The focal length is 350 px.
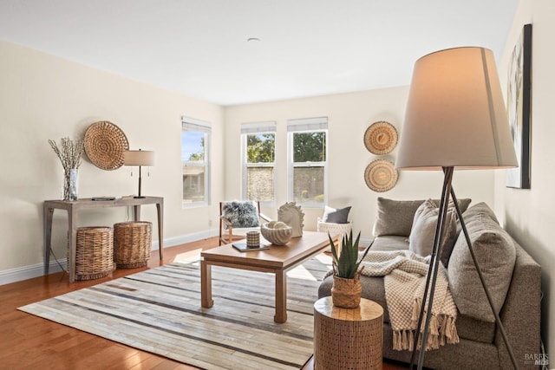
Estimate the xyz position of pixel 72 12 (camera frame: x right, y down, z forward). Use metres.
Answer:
(-1.64, -1.38, 2.79)

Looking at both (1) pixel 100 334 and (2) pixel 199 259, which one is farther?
(2) pixel 199 259

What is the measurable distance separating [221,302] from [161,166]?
2881mm

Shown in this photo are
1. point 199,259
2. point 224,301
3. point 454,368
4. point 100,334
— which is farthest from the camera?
point 199,259

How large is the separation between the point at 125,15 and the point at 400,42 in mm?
2495

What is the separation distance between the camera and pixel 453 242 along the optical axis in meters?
2.28

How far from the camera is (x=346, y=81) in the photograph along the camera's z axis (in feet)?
15.5

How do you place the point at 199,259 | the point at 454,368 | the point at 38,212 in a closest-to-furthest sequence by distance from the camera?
the point at 454,368, the point at 38,212, the point at 199,259

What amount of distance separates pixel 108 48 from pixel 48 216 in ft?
6.07

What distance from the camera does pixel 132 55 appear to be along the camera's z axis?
148 inches

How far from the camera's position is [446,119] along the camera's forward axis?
1271 millimetres

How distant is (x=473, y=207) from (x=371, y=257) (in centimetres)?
120

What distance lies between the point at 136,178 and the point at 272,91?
2340mm

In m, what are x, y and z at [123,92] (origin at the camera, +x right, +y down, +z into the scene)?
(-2.01, -1.21, 4.57)

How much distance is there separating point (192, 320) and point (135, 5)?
7.91ft

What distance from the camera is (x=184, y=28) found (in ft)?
10.1

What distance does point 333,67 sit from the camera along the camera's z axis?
414 centimetres

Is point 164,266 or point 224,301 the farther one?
point 164,266

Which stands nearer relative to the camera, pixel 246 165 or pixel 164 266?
pixel 164 266

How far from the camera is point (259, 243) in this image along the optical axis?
3045 mm

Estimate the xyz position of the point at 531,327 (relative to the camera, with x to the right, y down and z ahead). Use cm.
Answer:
(113, 63, 156)

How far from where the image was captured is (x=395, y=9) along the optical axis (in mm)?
2740

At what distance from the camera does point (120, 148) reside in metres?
4.43
